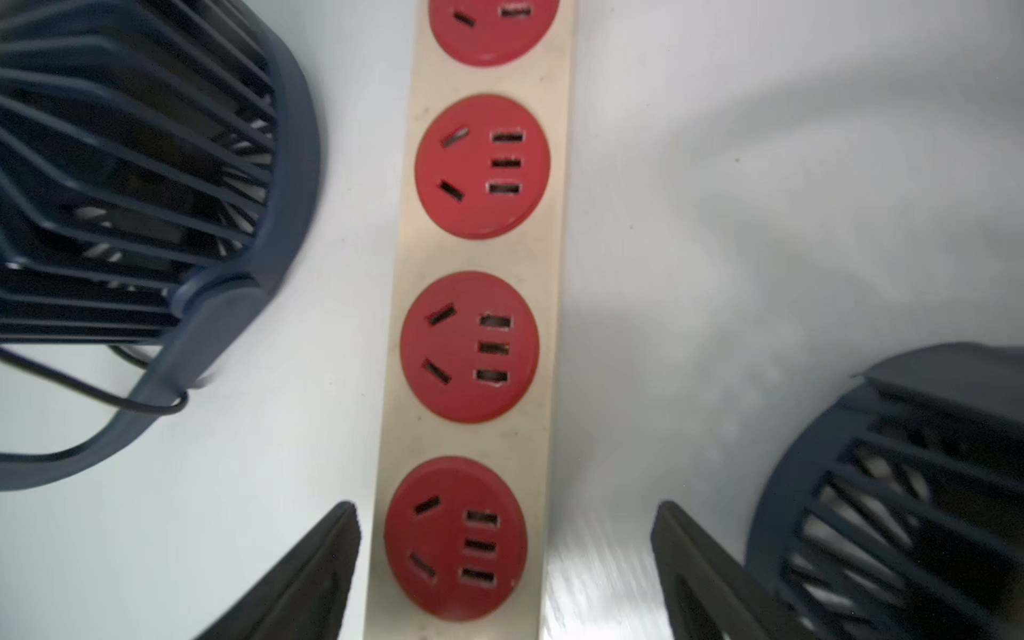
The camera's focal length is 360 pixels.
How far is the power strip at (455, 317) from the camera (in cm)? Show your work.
Physical span: about 4.6 cm
Endpoints: (393, 313), (556, 326)
Span in pixels = sqrt((556 - 393)^2 + (326 - 313)^2) = 164 px
Distance from the camera = focal length * physical span / span in pixels = 360 * 4.6 / 164 = 10.1 cm
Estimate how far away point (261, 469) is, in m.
0.134
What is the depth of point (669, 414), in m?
0.112
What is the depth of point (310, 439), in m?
0.132
